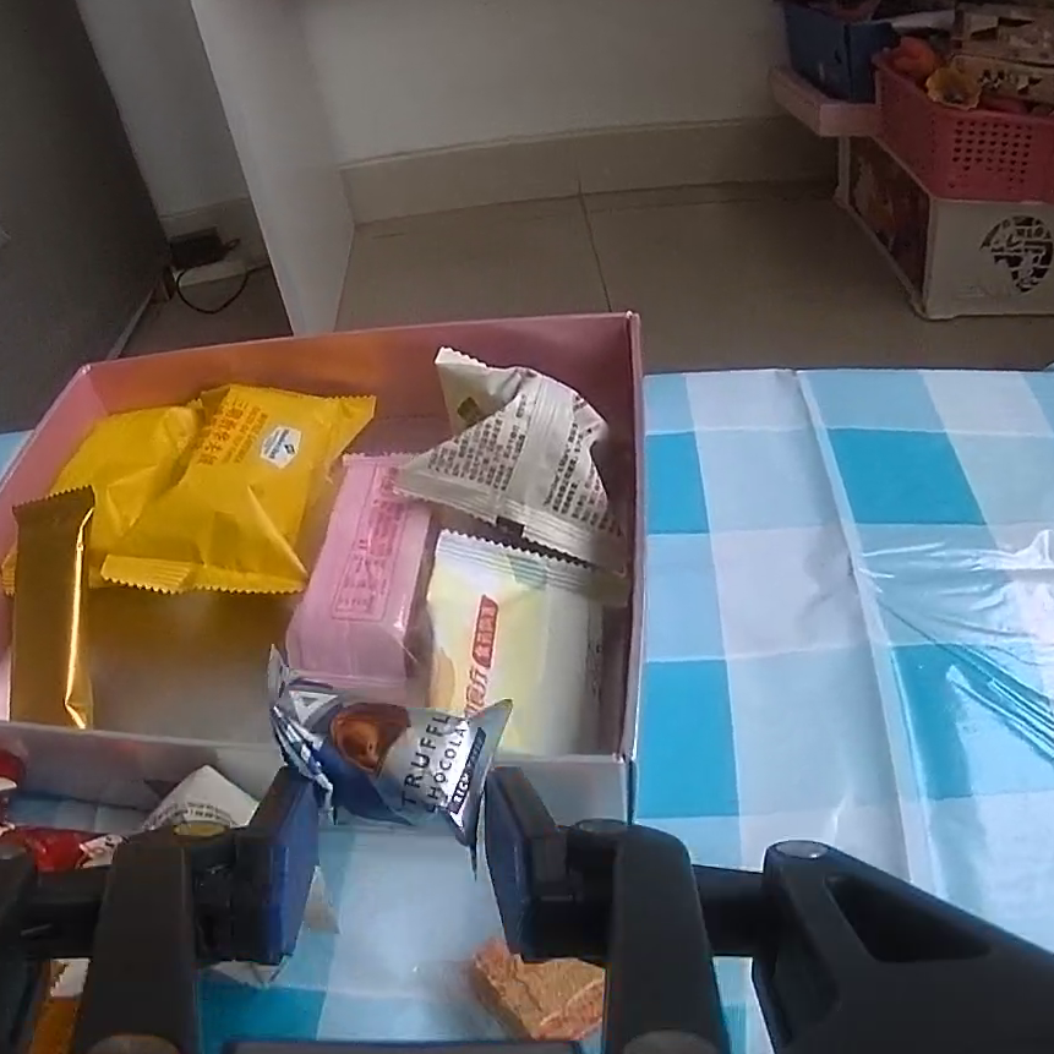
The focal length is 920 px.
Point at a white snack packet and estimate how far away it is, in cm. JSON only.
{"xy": [518, 463], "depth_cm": 29.2}
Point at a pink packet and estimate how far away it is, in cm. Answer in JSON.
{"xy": [355, 612], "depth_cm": 28.5}
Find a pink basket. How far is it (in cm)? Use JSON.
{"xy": [960, 153], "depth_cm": 72.3}
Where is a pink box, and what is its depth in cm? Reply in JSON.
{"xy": [178, 673], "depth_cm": 32.4}
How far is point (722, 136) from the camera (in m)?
1.119
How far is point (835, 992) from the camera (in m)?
0.062
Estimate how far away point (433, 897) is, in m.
0.245
